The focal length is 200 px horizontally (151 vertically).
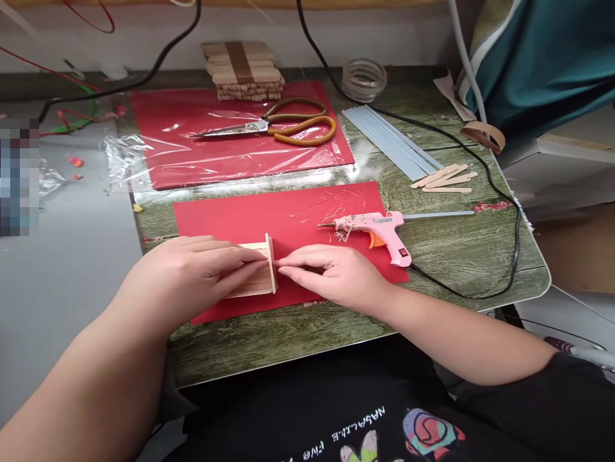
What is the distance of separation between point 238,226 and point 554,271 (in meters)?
1.061

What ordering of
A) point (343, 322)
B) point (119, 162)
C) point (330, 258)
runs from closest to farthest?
point (330, 258)
point (343, 322)
point (119, 162)

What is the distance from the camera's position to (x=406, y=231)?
11.89 inches

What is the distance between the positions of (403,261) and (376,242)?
0.166ft

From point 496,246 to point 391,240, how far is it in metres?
0.197

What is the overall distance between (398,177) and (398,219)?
106 mm

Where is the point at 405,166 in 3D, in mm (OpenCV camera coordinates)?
(165, -142, 328)

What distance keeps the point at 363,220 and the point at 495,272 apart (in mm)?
250

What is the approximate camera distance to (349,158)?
1.065 feet

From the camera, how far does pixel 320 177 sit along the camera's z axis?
1.037ft

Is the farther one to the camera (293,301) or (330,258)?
(293,301)

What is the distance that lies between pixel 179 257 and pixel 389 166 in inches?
13.12

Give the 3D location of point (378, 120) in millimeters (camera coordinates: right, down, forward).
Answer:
(125, -251, 347)

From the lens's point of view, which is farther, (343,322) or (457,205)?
(457,205)

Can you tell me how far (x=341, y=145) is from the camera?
12.97 inches

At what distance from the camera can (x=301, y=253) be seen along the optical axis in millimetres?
243

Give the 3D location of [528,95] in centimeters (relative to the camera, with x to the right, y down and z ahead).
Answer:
(39.5, -32.2, 33.4)

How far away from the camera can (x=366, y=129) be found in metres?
0.343

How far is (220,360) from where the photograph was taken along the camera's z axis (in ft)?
0.846

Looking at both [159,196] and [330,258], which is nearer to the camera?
[330,258]

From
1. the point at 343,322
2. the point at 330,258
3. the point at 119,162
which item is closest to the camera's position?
the point at 330,258

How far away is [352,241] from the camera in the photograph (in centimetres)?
29.6

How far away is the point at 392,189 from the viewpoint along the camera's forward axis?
0.319 metres
